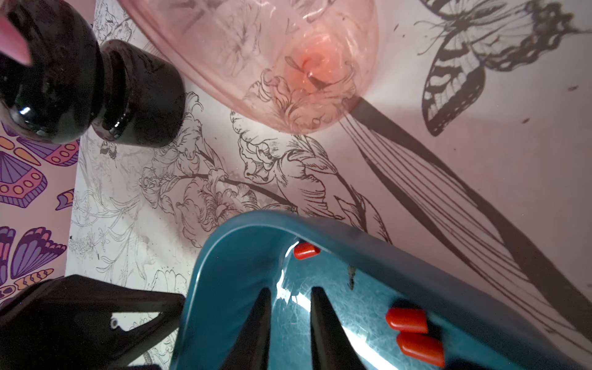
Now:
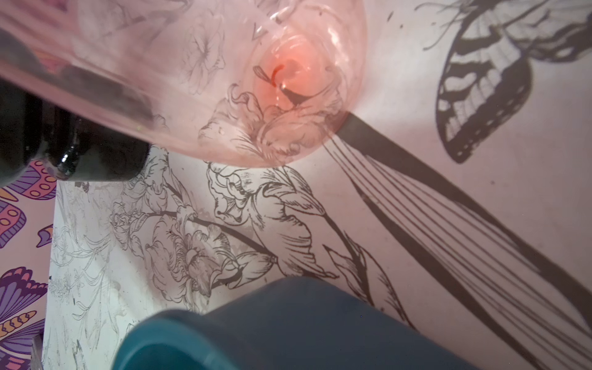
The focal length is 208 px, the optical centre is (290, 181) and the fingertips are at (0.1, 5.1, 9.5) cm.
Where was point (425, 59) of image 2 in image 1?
[418, 61]
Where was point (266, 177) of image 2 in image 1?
[291, 145]
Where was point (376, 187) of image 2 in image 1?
[376, 153]
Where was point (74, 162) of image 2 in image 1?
[123, 127]
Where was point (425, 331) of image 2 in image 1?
[401, 248]
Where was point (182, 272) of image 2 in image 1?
[212, 223]
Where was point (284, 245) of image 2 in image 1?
[303, 197]
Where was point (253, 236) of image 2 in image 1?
[277, 191]
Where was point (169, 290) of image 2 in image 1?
[199, 239]
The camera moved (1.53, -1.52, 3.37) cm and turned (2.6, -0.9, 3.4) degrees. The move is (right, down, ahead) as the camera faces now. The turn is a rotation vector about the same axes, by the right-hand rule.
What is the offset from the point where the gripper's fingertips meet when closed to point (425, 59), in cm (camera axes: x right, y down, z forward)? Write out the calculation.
In image 1: (418, 61)
Lens distortion: small, but non-square pixels can throw off triangulation
Depth by eye ~ 7.8 cm
Right of the camera ~ 5.1 cm
Down from the camera ~ -4.3 cm
From the fingertips = (right, down, depth) - fingertips = (5.1, -4.3, 7.8) - (0.1, 5.1, 9.5) = (5.0, -9.4, -1.7) cm
Would the fingertips close on that exact spot? no
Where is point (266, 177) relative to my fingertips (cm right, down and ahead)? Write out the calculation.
In image 1: (291, 145)
Lens distortion: small
Corrected for the turn = (291, 145) rotated by (-2.6, 0.9, -3.4) degrees = (292, 155)
Shift in x = 292 - 266 = 26 px
Pixels from centre = 292 - 290 = 2 px
Depth = (focal length * move right - pixels from centre * move ahead) / shift = (208 * 1.53 - 2 * 3.37) / 26 = (318.24 - 6.74) / 26 = 311.5 / 26 = 12.0 cm
Right of the camera = (x - centre x) * depth / focal length = (266 - 290) * 12.0 / 208 = -1.4 cm
Down from the camera = (y - centre y) * depth / focal length = (177 - 181) * 12.0 / 208 = -0.2 cm
From the fingertips = (right, down, depth) - fingertips = (-1.4, -0.2, 12.0) - (0.1, 5.1, 9.5) = (-1.5, -5.3, 2.5) cm
Would the fingertips close on that exact spot? no
